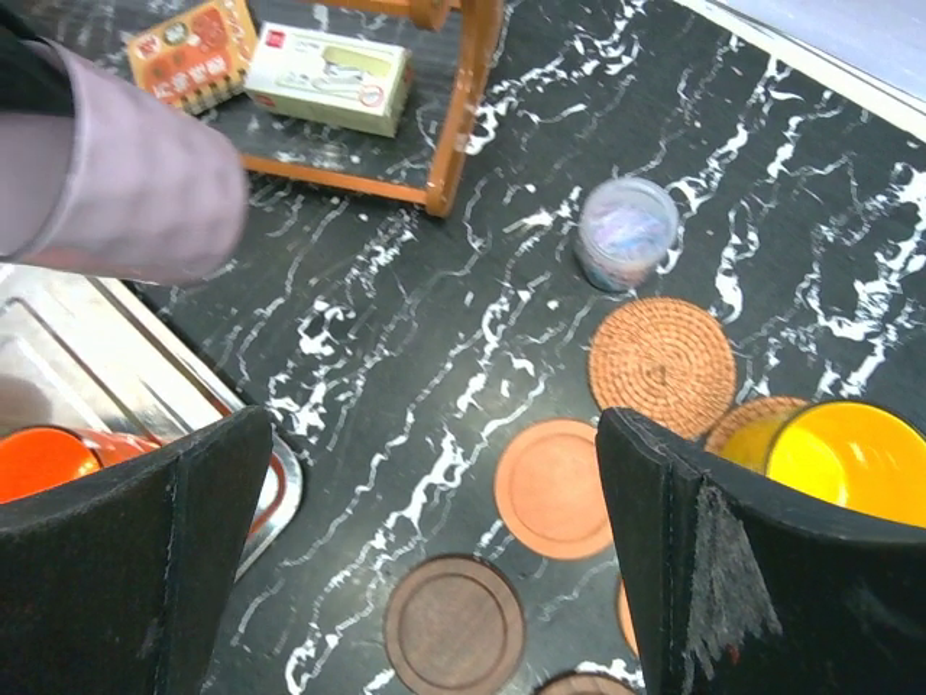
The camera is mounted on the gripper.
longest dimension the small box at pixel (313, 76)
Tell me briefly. That's around 11.4 cm.
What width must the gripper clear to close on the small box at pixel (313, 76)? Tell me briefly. I'd put it at 6.0 cm.
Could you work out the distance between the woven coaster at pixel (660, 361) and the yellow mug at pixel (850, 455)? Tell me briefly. Close to 12.1 cm.
